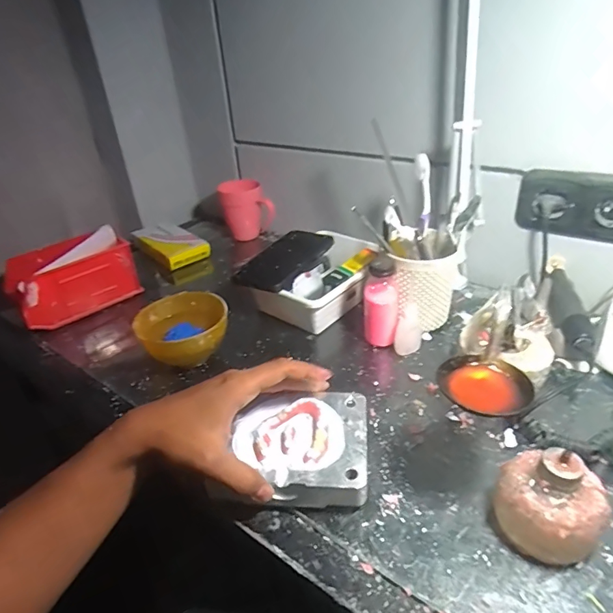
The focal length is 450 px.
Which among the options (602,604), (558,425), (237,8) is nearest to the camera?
(602,604)

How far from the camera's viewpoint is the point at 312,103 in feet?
3.356

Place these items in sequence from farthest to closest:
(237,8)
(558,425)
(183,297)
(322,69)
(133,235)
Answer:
(322,69) > (133,235) > (237,8) > (183,297) > (558,425)

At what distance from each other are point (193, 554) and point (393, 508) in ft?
0.661

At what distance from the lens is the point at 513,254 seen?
2.136 ft

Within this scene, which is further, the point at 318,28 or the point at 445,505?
the point at 318,28

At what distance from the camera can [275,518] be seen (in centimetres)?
38.7

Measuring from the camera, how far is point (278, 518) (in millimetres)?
387

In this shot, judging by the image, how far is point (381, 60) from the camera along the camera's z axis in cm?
100.7

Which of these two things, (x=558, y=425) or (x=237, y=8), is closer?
(x=558, y=425)

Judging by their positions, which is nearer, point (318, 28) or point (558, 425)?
point (558, 425)

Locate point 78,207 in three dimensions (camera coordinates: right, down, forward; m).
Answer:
(-0.432, -0.187, 0.861)

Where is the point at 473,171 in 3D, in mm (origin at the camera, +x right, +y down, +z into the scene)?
(213, -173, 581)

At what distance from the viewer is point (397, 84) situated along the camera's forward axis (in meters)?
1.074

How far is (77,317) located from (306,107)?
2.222 feet

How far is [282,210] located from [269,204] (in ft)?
0.206

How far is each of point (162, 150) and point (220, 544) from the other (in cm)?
93.8

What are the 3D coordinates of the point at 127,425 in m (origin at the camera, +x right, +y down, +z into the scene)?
(-0.146, 0.097, 0.372)

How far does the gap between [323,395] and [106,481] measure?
0.673ft

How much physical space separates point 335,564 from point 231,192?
61.1 cm

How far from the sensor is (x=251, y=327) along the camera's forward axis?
0.646 m

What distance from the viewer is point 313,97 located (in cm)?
100.9

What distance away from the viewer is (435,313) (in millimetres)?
576
